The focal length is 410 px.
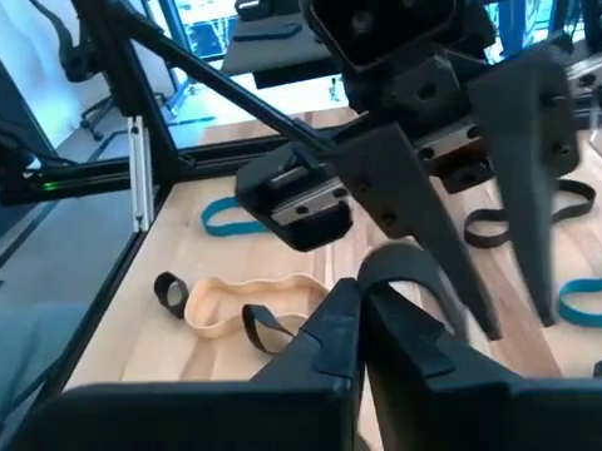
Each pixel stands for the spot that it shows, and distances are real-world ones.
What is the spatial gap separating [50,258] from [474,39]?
2148 millimetres

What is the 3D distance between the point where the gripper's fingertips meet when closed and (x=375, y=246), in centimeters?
31.7

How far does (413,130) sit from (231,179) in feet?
1.483

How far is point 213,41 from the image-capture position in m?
3.108

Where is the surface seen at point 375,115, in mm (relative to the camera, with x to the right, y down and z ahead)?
(29, -43, 158)

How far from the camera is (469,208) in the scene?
0.436 m

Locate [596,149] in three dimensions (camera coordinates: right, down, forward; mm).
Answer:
(358, -92, 468)

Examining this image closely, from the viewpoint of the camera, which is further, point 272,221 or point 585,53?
point 272,221

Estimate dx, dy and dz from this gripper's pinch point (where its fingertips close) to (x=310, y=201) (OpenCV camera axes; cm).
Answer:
(-1.3, -2.9, 7.2)

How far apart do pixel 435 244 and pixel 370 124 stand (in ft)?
0.176

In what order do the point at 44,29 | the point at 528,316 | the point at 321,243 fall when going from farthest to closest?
the point at 44,29 > the point at 528,316 > the point at 321,243

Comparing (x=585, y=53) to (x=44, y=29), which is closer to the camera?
(x=585, y=53)

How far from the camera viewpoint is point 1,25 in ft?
8.258

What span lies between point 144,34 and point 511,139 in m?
0.478

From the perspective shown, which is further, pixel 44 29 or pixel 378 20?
pixel 44 29

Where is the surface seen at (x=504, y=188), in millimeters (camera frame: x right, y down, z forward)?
(63, -11, 122)

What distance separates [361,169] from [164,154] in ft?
1.607

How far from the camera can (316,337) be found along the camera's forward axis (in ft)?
0.232

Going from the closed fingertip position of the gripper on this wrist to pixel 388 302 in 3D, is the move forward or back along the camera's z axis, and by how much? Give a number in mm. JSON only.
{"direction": "back", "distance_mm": 22}

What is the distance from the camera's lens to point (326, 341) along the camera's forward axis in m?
0.069

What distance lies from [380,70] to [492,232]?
0.305 meters

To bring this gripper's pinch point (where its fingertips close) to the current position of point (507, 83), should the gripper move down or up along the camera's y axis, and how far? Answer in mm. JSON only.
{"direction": "up", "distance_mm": 64}

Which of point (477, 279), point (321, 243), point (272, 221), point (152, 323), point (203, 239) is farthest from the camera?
point (203, 239)

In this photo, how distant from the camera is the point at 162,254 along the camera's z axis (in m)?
0.480

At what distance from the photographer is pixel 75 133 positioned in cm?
305.9

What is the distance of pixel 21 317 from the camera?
0.549m

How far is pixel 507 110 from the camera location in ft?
0.412
